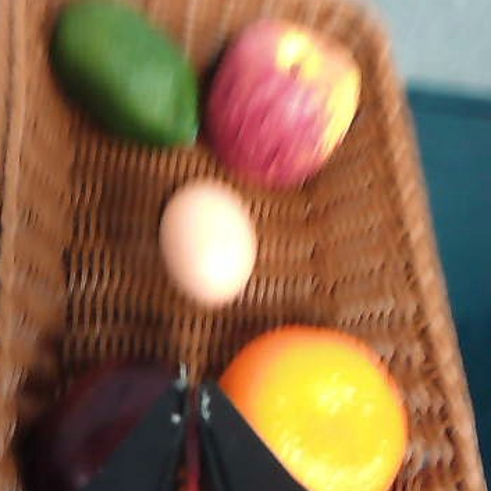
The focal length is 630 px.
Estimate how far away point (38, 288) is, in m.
0.260
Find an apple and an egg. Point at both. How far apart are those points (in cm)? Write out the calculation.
Apple: pixel (283, 102), depth ≈ 28.2 cm
Egg: pixel (209, 241), depth ≈ 28.1 cm
Offset across the image ≈ 7.0 cm
Depth offset = 28.2 - 28.1 = 0.1 cm
Distance = √(offset across the image² + depth offset²) = √(7.0² + 0.1²) = 7.0 cm
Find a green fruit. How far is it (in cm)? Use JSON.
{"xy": [123, 68], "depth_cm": 28.7}
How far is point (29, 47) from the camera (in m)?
0.280
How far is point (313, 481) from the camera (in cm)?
23.3
